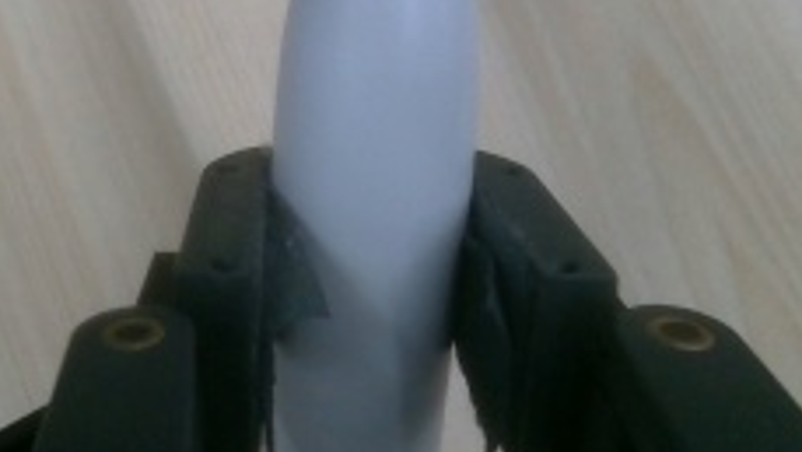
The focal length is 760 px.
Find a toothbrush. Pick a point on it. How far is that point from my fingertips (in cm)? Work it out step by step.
Where the fingertips would meet: at (349, 201), depth ≈ 11.2 cm
Toothbrush: at (376, 99), depth ≈ 8.1 cm
Ahead = object depth - fingertip depth = 8.1 - 11.2 = -3.1 cm
Right of the fingertips ≈ 0.0 cm
Down from the fingertips ≈ -1.3 cm
Distance = sqrt(ahead^2 + right^2 + down^2) = sqrt((-3.1)^2 + 0.0^2 + (-1.3)^2) = 3.4 cm
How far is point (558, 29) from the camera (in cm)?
19.8
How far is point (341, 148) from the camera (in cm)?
8.3
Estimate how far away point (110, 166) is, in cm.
18.1
